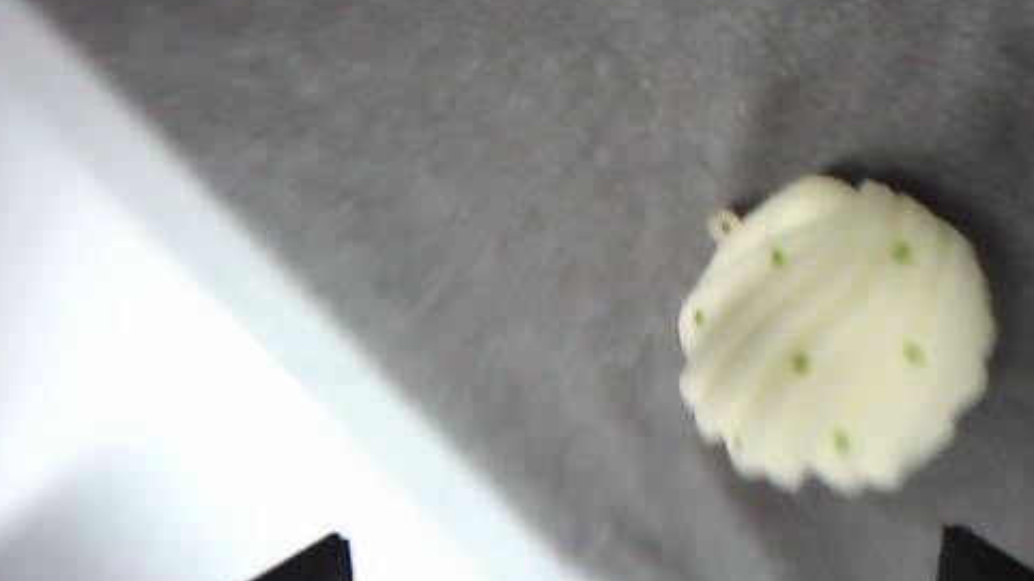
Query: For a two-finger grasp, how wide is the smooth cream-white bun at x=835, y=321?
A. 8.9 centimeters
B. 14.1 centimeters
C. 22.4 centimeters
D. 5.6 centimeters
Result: D
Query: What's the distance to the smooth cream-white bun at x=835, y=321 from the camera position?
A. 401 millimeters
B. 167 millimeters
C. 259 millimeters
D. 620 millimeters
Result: B
